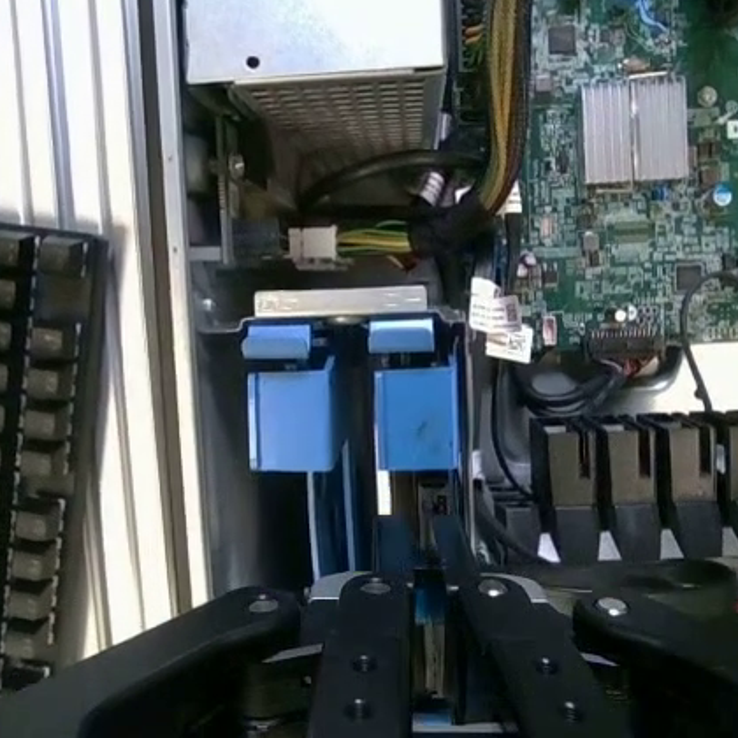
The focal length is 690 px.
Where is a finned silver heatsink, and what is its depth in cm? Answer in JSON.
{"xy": [635, 116], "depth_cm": 29.5}
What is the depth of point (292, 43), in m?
0.165
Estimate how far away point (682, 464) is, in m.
0.236
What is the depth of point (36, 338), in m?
0.313
